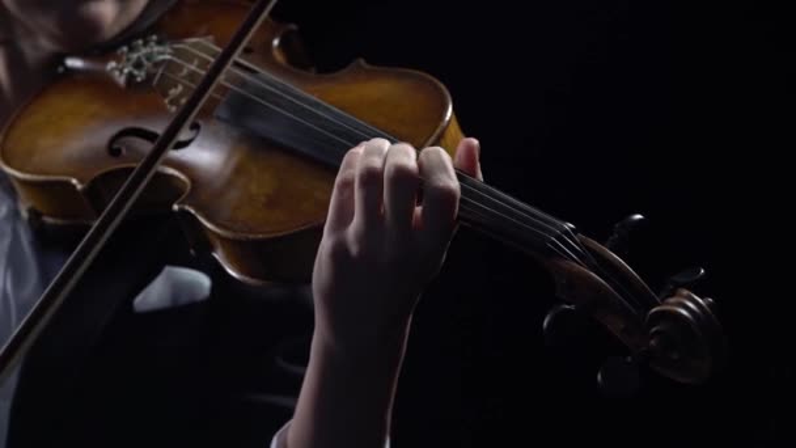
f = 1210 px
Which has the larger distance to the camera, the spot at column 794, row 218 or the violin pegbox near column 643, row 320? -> The spot at column 794, row 218, by depth.
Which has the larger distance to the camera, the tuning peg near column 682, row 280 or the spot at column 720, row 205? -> The spot at column 720, row 205, by depth.
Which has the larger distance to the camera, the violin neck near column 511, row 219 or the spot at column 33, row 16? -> The spot at column 33, row 16, by depth.
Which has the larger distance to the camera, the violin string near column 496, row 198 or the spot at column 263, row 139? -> The spot at column 263, row 139, by depth.
